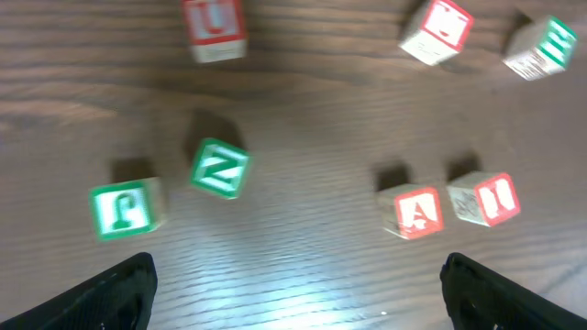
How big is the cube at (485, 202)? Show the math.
Physical size: about 4.3 cm
Opposite edges: (475, 172), (493, 225)
Size in pixels = sqrt((493 - 475)^2 + (225 - 172)^2) = 56 px
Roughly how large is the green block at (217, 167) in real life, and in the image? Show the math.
Physical size: about 3.2 cm
Opposite edges: (194, 158), (245, 178)
Size in pixels = sqrt((245 - 194)^2 + (178 - 158)^2) = 55 px
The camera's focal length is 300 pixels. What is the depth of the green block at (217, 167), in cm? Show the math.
Distance from the camera = focal length * physical size / size in pixels = 300 * 3.2 / 55 = 17.5 cm
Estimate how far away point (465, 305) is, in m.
0.083
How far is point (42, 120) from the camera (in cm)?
18.4
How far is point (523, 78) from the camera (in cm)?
25.1
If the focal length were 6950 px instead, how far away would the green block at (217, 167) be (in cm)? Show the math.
Distance from the camera = focal length * physical size / size in pixels = 6950 * 3.2 / 55 = 404.4 cm
